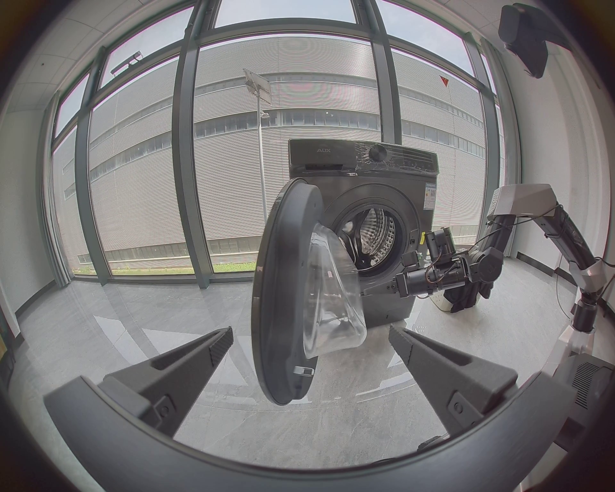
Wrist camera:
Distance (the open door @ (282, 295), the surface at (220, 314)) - 38.0 inches
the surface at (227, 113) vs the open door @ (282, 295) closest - The open door @ (282, 295)
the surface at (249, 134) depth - 38.6 inches
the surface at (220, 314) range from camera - 35.4 inches
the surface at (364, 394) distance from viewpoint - 18.3 inches
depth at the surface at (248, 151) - 40.3 inches
